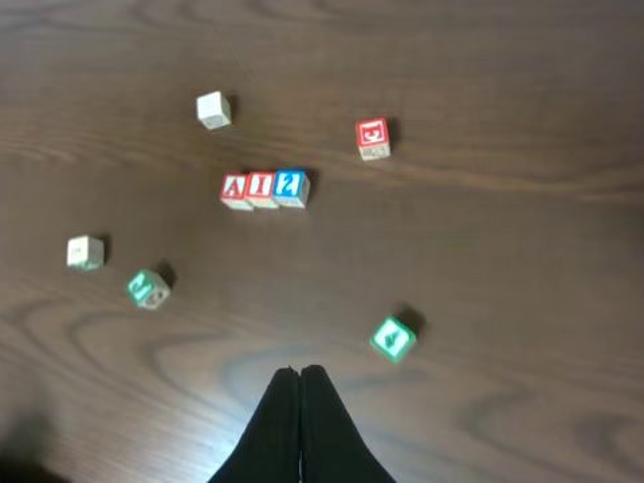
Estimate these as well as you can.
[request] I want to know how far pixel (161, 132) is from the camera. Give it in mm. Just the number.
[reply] 549
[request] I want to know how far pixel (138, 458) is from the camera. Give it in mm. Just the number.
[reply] 440
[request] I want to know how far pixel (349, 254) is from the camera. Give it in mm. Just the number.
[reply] 446
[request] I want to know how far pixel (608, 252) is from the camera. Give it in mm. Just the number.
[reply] 391
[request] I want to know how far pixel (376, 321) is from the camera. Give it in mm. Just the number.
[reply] 422
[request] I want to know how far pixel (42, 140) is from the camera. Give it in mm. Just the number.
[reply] 601
